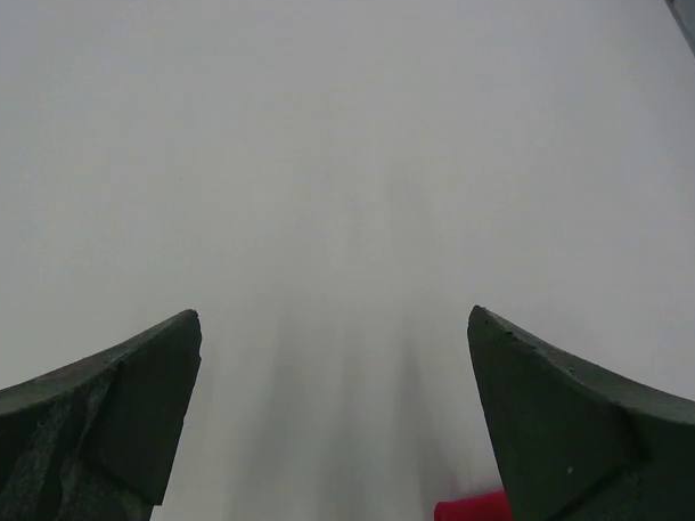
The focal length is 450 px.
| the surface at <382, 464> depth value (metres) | 0.20 |
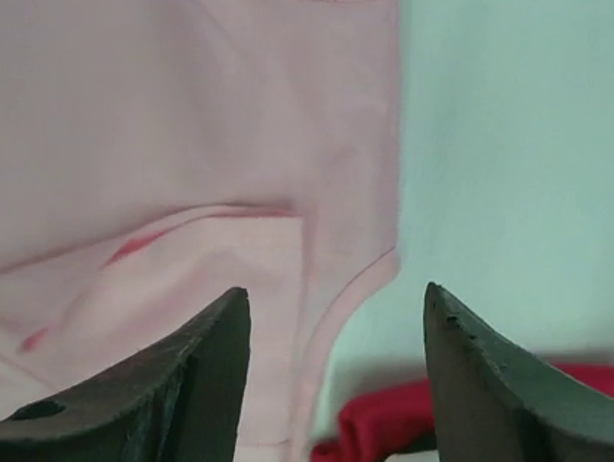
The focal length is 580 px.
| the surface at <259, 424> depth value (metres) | 0.32 |
